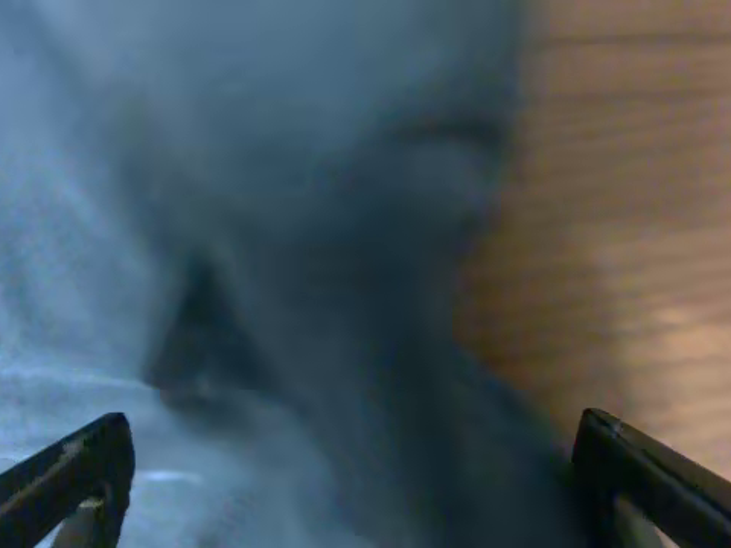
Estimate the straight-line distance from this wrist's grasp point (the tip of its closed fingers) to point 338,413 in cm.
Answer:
3.9

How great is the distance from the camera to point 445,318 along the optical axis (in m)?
0.142

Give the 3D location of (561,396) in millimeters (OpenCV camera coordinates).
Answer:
(58, 36, 147)

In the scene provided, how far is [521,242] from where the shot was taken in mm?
144

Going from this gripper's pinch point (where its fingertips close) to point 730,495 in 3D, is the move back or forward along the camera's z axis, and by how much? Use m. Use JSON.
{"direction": "back", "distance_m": 0.029}

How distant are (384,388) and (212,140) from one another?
0.084 m

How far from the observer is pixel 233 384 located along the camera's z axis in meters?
0.140

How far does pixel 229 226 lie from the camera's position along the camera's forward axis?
138 millimetres

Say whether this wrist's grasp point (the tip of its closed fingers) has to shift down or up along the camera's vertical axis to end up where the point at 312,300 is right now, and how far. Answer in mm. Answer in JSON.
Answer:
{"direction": "up", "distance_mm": 27}

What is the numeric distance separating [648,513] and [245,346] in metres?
0.101

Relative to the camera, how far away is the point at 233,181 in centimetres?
13.8

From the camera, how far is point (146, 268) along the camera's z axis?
143 millimetres

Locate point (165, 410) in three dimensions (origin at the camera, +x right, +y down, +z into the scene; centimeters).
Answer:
(-5.9, 4.0, 14.4)

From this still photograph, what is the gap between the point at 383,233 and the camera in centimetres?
13.7

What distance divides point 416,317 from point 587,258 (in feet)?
0.170

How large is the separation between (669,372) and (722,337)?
0.055ft

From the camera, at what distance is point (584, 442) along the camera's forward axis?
9.2 centimetres

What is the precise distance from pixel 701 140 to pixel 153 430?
0.574 feet

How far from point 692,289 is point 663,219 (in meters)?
0.021

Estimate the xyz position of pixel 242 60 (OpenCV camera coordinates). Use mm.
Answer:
(-34, -59, 135)

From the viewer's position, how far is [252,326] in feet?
0.451

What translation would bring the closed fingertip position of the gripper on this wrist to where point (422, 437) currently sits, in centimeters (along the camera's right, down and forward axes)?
(1.8, 0.8, 3.2)
